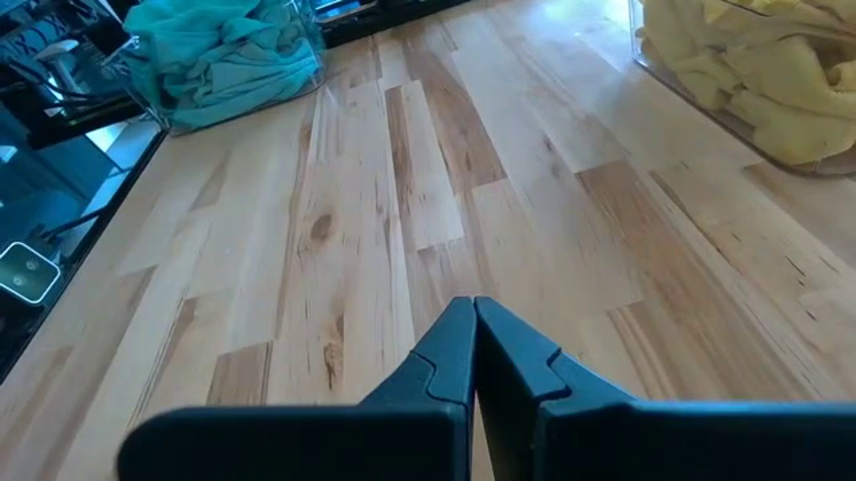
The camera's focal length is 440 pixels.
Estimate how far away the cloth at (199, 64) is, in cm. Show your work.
Actual size ~ 22.5 cm
Edges: (129, 64), (320, 64)
Size in pixels = 320 - 129 = 191 px
Distance = focal length * actual size / size in pixels = 440 * 22.5 / 191 = 51.8 cm
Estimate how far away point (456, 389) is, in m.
0.06
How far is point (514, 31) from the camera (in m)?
0.53
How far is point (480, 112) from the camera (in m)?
0.41
